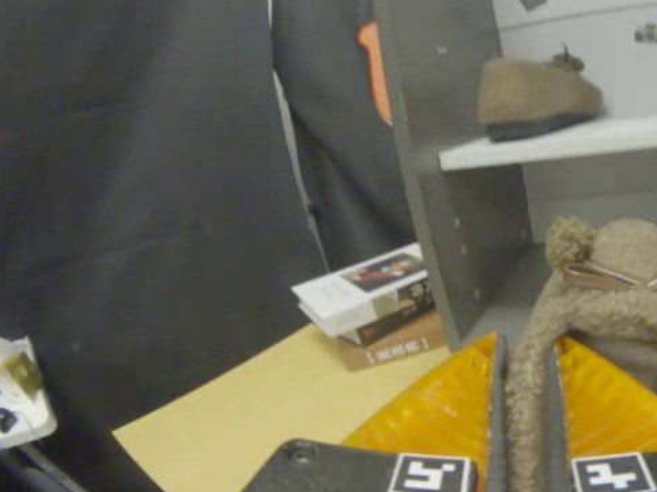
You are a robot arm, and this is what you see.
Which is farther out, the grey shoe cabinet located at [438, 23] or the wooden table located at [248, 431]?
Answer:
The wooden table
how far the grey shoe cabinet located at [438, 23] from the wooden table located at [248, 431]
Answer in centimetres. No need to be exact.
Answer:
61 centimetres
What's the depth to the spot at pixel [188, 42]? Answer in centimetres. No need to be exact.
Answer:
100 centimetres
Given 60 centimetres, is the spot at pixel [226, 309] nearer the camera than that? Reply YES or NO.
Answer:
NO
